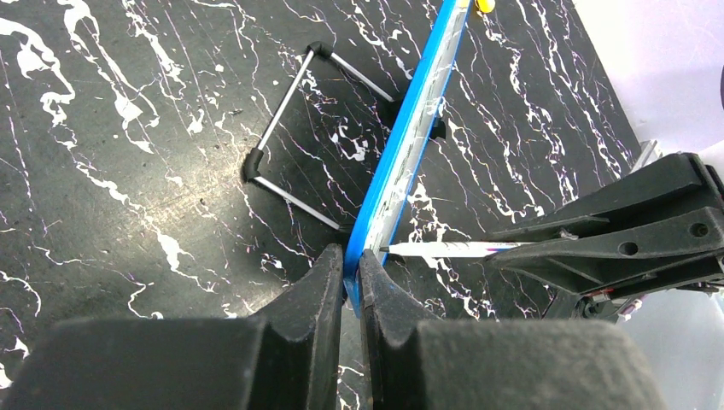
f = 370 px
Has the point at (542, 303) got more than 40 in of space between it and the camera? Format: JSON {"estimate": false}
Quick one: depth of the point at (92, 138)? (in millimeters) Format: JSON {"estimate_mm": 258}
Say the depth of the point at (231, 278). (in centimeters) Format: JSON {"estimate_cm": 29.4}
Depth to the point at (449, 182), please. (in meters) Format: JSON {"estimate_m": 0.424}
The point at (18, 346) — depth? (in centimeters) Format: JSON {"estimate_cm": 22.6}
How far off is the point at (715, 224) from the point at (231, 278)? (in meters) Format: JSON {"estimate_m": 0.309}
